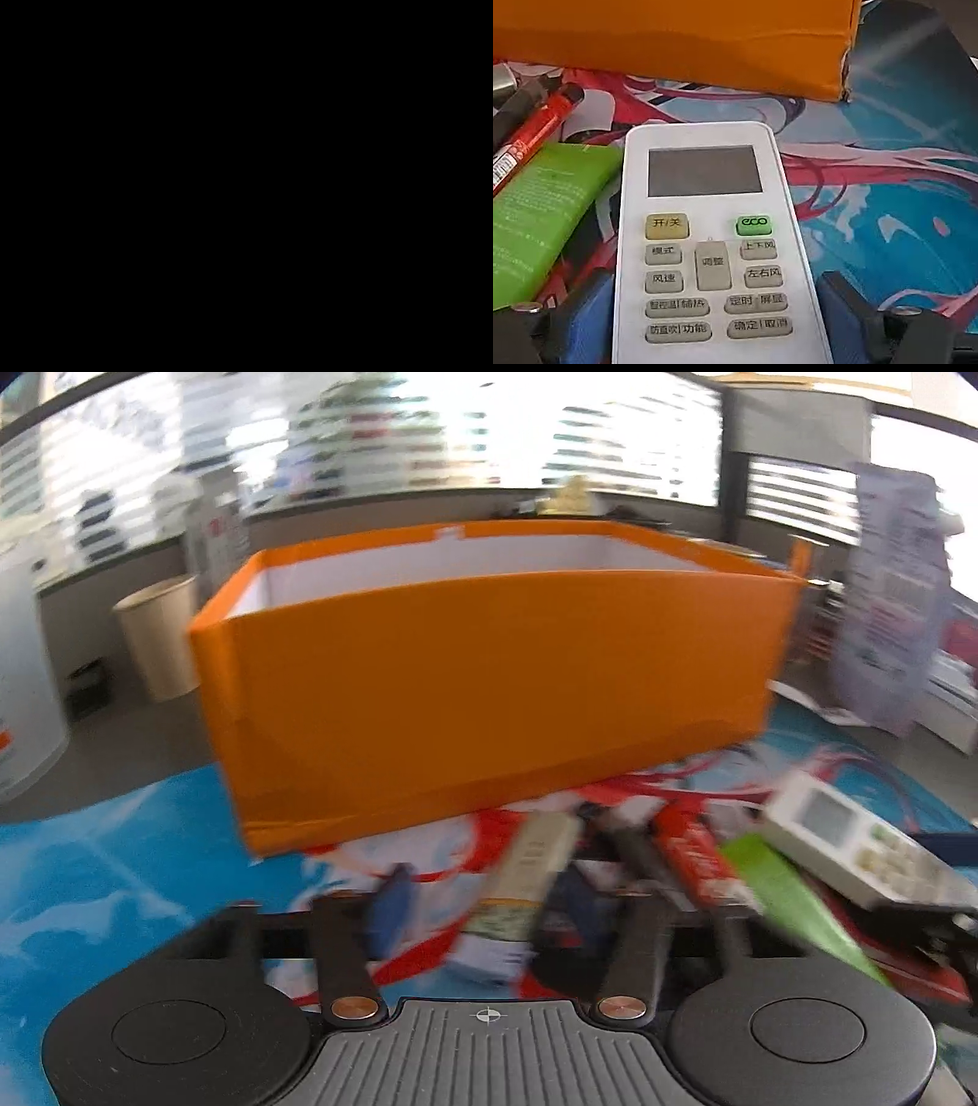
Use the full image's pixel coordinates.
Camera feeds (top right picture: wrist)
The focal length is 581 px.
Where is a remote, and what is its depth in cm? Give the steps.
Location: (724, 276)
Edges: (616, 281), (814, 285)
Apparent size = √((814 − 616)² + (285 − 281)²) = 198 px
Actual size ≈ 4.5 cm
Depth = focal length × actual size / apparent size = 581 × 4.5 / 198 = 13.2 cm
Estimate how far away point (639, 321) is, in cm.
11.8
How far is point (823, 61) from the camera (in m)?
0.250
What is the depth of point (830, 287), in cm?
11.9
